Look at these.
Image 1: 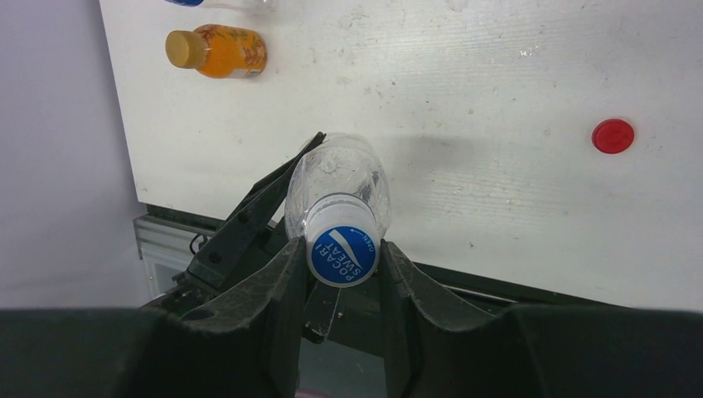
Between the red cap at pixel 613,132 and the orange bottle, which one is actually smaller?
The red cap.
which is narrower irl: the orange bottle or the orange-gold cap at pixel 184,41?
The orange-gold cap.
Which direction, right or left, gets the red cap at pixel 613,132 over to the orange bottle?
Left.
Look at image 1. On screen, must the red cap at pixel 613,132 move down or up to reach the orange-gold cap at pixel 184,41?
Up.
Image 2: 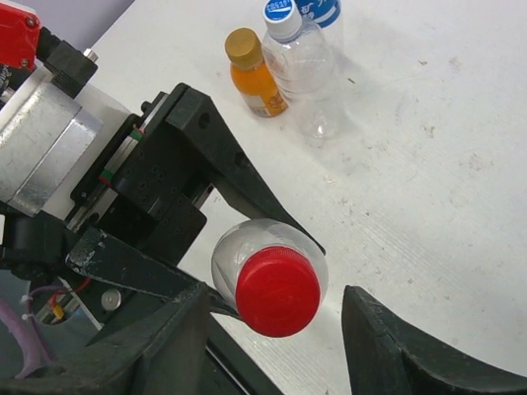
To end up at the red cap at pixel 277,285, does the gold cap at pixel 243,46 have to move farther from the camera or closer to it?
Closer.
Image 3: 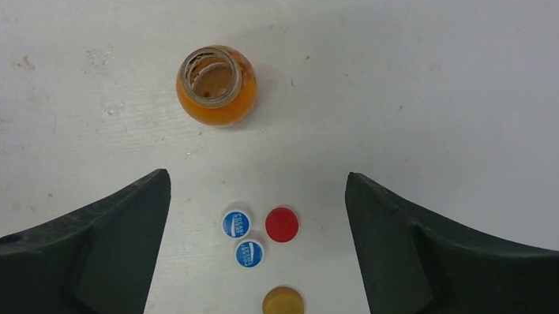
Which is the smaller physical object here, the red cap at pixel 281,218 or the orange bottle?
The red cap.
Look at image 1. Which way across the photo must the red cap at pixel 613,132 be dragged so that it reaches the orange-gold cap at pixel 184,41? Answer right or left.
Left.
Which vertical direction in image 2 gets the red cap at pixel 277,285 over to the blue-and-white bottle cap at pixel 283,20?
Up.
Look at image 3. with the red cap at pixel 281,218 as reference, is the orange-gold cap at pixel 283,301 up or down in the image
Down.
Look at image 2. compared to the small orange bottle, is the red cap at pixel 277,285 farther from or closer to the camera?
Closer.
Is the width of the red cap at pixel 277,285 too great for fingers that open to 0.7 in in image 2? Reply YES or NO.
YES.
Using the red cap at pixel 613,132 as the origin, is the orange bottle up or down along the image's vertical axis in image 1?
Up.
